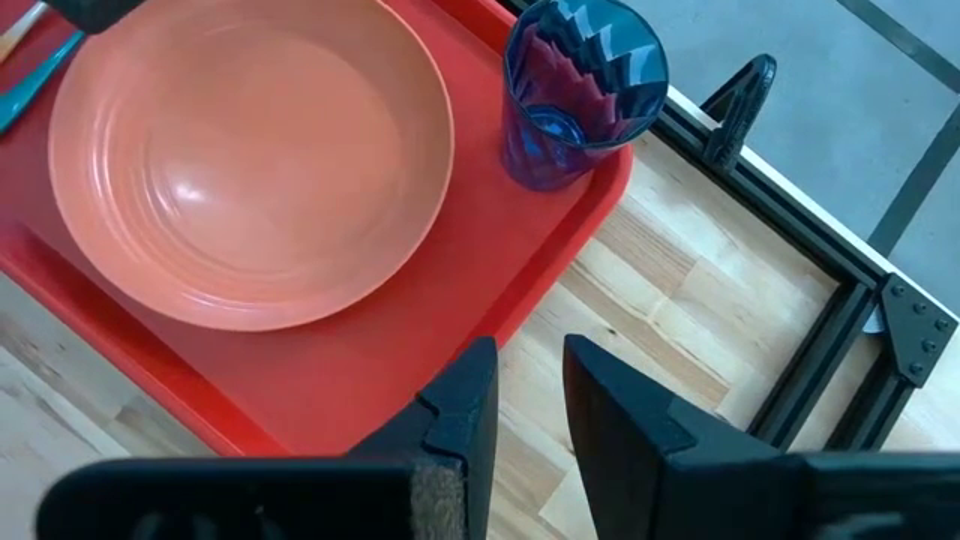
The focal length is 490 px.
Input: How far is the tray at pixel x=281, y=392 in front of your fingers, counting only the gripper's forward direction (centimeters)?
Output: Around 17.9 centimeters
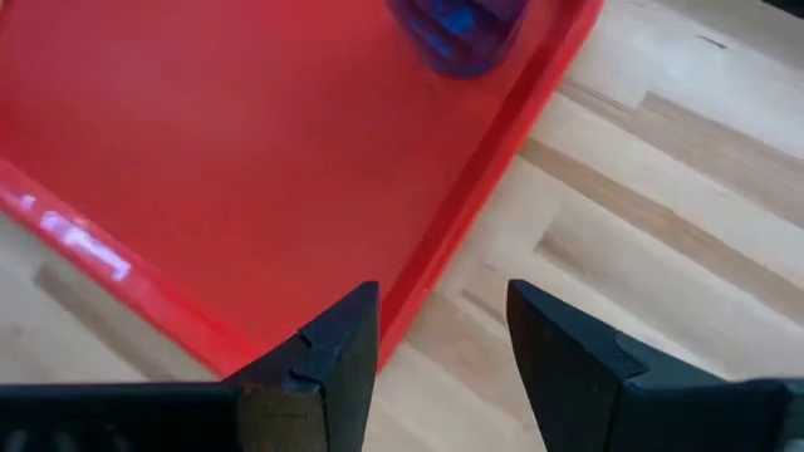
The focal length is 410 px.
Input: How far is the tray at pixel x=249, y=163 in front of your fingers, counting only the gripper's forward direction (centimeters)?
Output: Around 18.0 centimeters
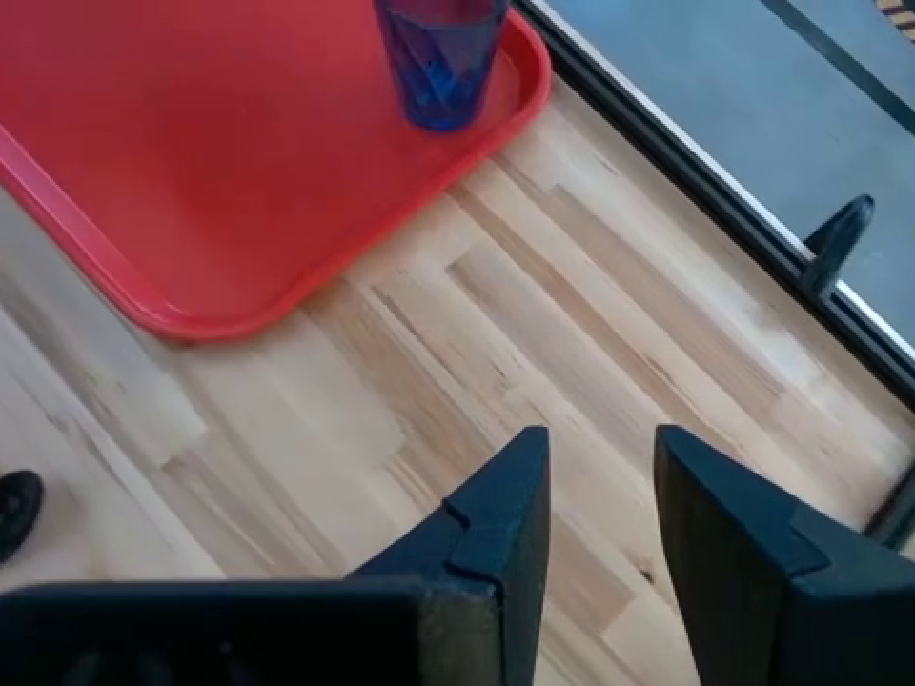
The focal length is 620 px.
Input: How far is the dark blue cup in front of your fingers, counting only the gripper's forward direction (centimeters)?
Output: Around 30.9 centimeters
